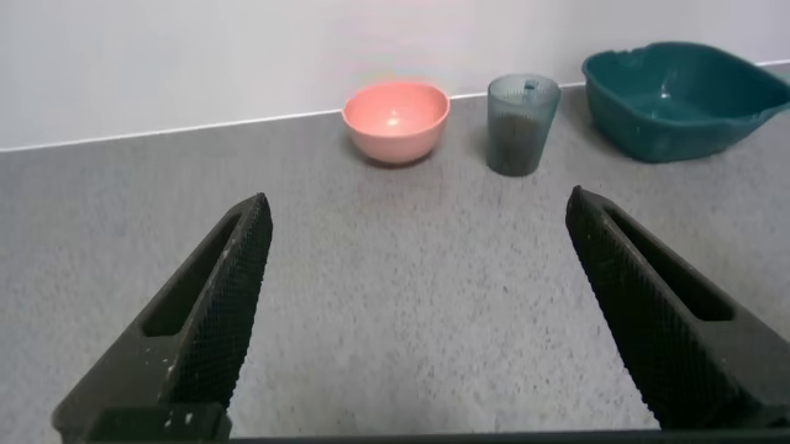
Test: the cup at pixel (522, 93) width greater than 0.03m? Yes.
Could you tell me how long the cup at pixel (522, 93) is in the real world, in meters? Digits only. 0.132
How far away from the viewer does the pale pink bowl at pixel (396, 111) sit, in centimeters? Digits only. 61.6
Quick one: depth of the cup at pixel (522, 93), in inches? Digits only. 20.5
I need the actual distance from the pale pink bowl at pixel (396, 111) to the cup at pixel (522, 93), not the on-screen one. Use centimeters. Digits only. 18.9
